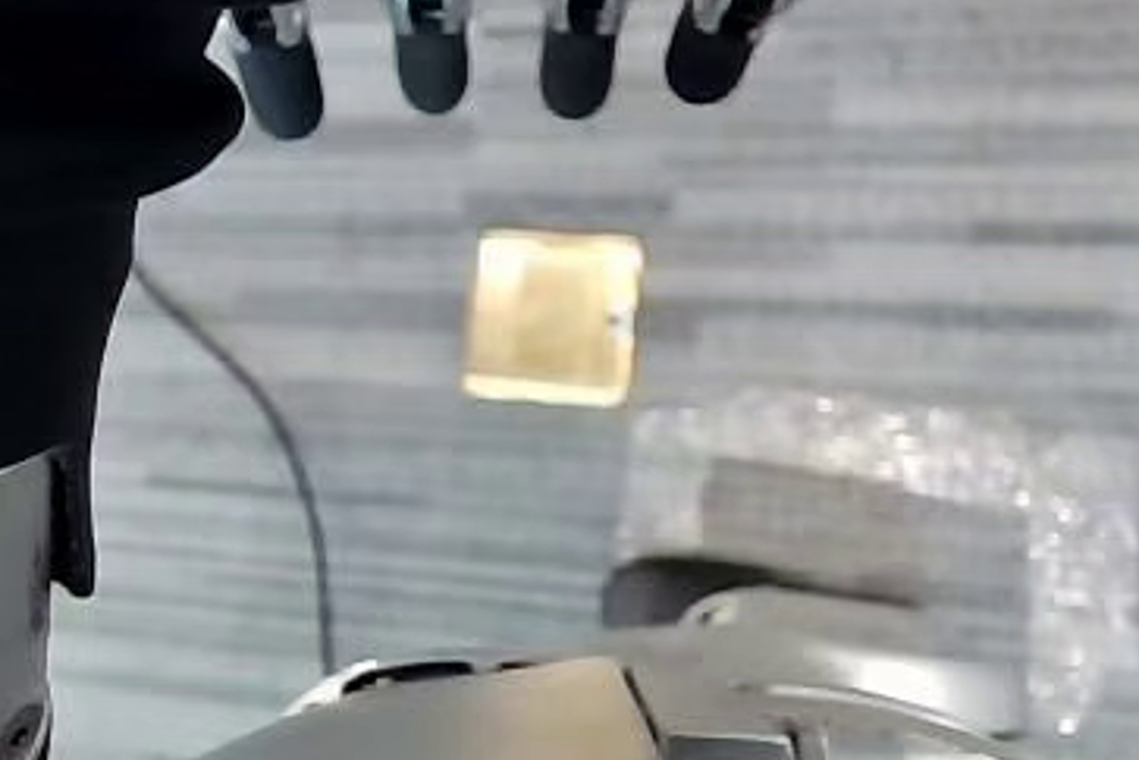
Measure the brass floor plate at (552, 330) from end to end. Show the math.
True size ≈ 11.4 cm
Endpoints: (547, 403), (559, 234)
Size in pixels = √((559 − 547)² + (403 − 234)²) = 169 px
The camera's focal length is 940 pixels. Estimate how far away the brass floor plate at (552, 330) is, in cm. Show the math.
Depth = focal length × true size / size in pixels = 940 × 11.4 / 169 = 63.4 cm
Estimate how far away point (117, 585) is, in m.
0.650
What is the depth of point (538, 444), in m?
0.597
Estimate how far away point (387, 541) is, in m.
0.608
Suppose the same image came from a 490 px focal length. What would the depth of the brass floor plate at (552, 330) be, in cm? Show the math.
Depth = focal length × true size / size in pixels = 490 × 11.4 / 169 = 33.1 cm
